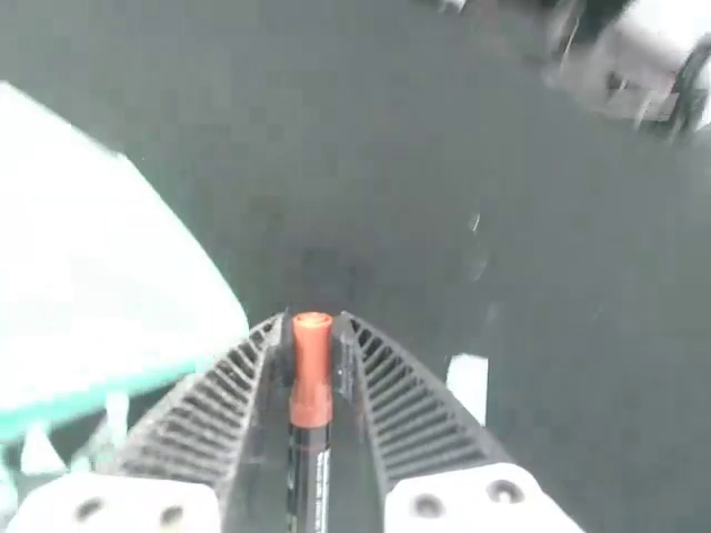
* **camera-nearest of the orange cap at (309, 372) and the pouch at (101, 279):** orange cap
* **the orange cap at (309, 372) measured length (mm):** 31
